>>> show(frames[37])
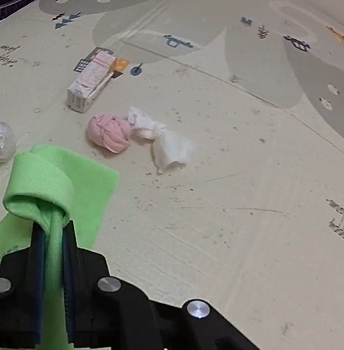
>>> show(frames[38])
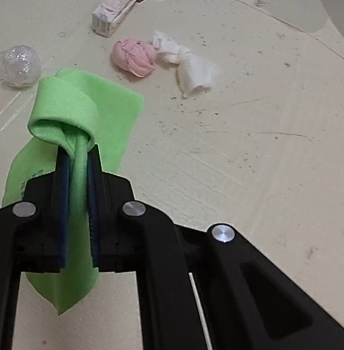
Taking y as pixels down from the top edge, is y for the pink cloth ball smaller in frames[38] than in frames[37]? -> Yes.
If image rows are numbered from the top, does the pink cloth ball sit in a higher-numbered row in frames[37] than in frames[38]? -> Yes.
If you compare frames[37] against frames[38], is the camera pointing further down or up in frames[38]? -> Down.
